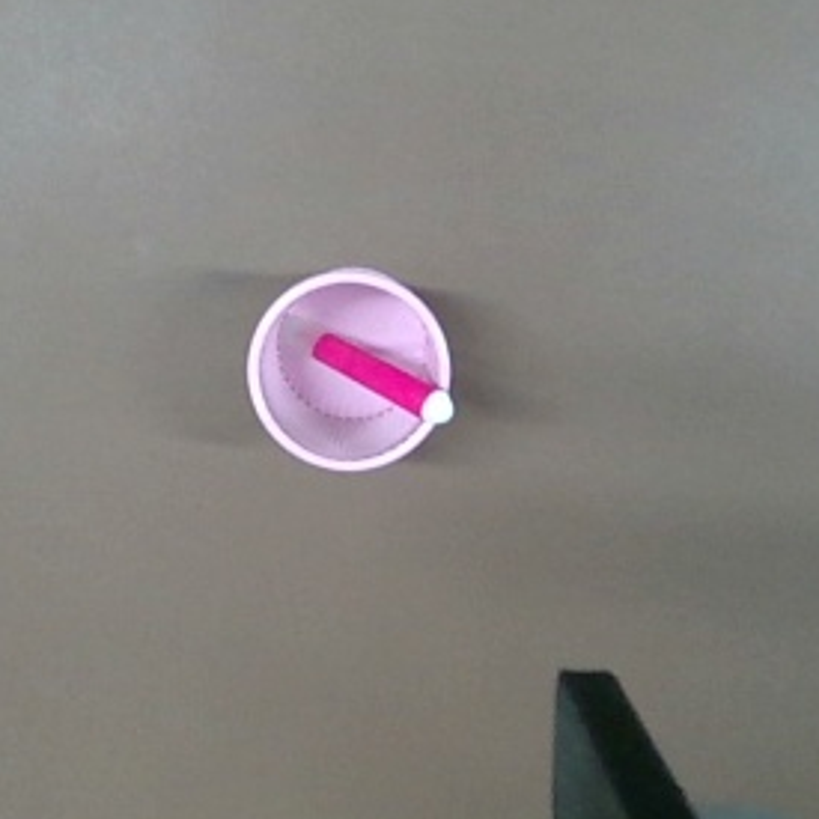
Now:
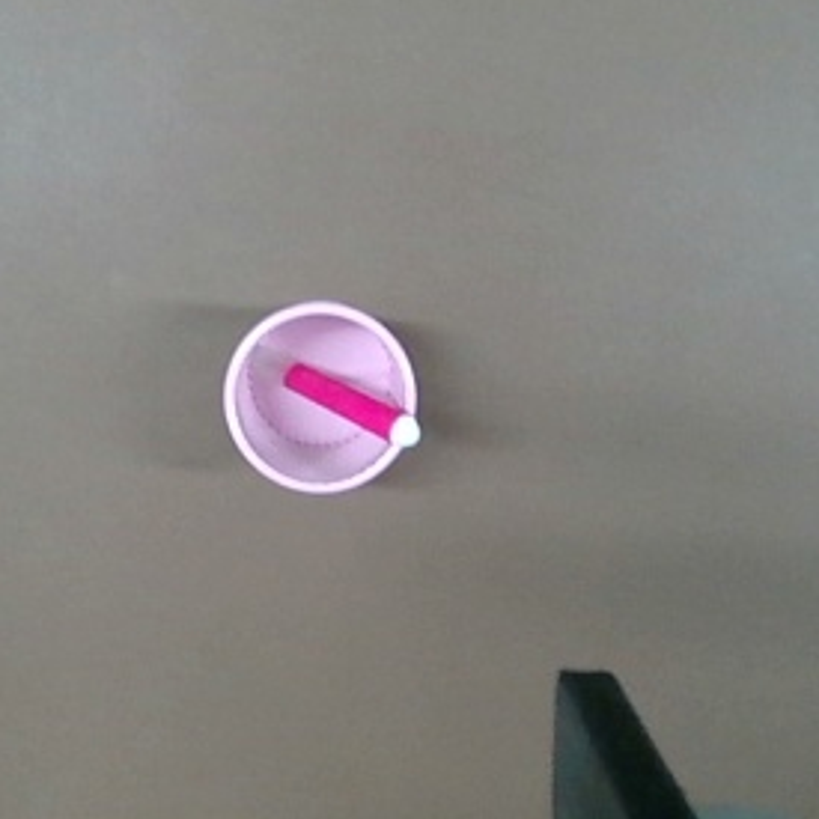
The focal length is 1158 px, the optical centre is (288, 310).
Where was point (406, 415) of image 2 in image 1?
[439, 390]
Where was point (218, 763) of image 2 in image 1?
[245, 745]
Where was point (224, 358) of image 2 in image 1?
[249, 329]
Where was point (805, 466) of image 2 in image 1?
out of view
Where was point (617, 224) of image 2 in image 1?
[669, 188]
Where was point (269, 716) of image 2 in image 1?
[297, 697]
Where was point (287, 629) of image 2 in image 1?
[316, 609]
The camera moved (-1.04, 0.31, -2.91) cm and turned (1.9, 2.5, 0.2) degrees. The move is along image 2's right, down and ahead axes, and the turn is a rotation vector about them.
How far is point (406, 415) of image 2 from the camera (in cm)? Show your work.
Same point in image 1: (439, 390)
Lens distortion: small
With the camera's turn undone = (439, 390) rotated by (-1.9, -2.5, -0.2) degrees = (389, 428)
Parallax in x = 389 - 406 = -17 px
Pixels from centre = 389 - 288 = 101 px
Depth = (focal length × move right - pixels from centre × move ahead) / parallax = (1158 × (-1.04) - 101 × (-2.91)) / (-17) = (-1204.32 - (-293.91)) / (-17) = -910.41 / (-17) = 53.6 cm
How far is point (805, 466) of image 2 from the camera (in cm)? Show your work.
Same point in image 1: out of view, so can't triangulate
Estimated depth ≈ 64.1 cm
